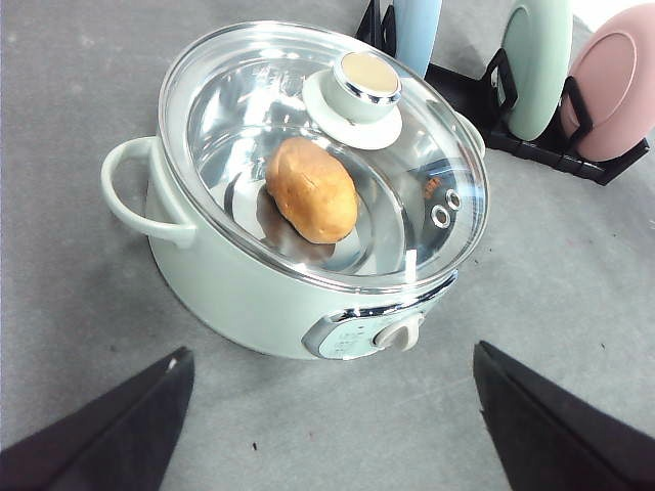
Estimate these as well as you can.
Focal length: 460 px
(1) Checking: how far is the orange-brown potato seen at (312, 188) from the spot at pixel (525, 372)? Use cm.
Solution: about 26.4cm
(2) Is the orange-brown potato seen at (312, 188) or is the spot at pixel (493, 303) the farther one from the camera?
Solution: the spot at pixel (493, 303)
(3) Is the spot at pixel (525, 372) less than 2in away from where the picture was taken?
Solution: no
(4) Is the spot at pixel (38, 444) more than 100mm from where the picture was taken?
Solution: no
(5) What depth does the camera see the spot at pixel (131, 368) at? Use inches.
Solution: about 13.2in
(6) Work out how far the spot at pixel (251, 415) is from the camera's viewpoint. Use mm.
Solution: about 348mm
